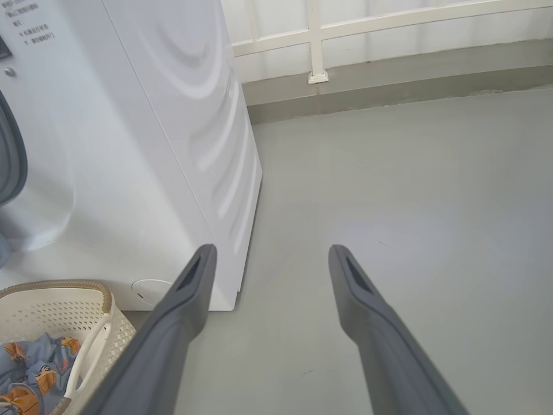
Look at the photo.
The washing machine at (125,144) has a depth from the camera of twenty-four centimetres.
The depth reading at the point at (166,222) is thirty-one centimetres.
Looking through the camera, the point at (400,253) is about forty-nine centimetres away.
